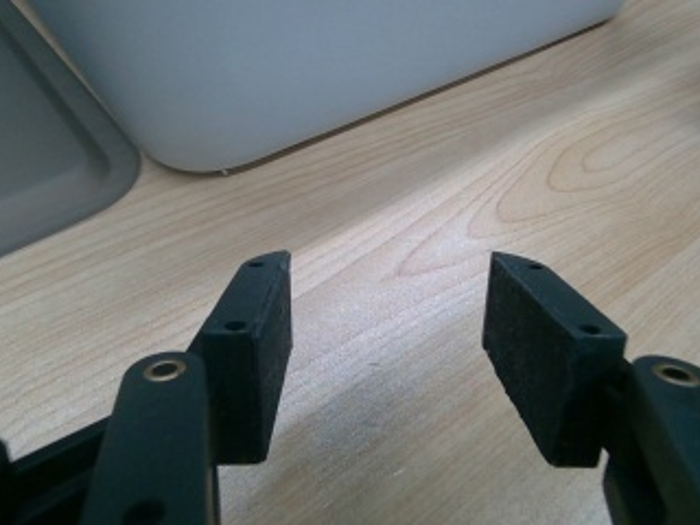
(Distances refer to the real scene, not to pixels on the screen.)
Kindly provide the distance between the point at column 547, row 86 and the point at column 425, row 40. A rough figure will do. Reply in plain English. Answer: ~8 centimetres
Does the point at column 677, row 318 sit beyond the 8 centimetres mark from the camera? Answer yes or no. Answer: yes
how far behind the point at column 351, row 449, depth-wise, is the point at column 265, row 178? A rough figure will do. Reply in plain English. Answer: By about 6 centimetres.
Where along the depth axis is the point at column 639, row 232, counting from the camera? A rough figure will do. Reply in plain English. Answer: Its depth is about 17 centimetres.
